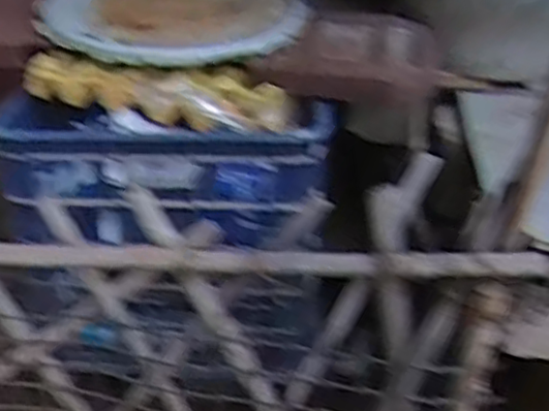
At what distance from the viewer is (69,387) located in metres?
0.843

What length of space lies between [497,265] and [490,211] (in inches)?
2.62

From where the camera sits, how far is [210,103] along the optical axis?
76.3 centimetres

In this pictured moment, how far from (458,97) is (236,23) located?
283 millimetres

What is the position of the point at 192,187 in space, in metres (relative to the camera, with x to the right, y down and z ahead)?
(-0.082, -0.018, 0.729)

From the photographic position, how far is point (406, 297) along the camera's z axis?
2.330 feet

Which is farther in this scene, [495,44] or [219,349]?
[495,44]

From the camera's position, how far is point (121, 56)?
74.3cm

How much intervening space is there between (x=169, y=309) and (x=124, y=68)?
0.273 metres

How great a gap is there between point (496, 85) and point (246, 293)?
379 mm

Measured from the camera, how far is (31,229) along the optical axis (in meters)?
0.756

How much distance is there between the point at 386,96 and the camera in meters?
0.770

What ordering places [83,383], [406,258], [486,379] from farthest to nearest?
[83,383]
[486,379]
[406,258]

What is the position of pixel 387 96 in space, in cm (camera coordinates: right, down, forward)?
(11.6, -11.3, 77.1)

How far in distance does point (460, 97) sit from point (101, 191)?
0.446m

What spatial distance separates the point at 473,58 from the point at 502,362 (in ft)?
1.220

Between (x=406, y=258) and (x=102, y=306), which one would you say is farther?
(x=102, y=306)

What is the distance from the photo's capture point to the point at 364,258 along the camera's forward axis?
0.683m

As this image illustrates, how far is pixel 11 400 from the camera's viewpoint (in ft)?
2.806

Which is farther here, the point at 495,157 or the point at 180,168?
the point at 495,157

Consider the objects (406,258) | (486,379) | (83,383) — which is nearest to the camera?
(406,258)

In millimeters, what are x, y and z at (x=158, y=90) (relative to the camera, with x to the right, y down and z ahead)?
(-123, -122, 761)

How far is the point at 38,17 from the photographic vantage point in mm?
819
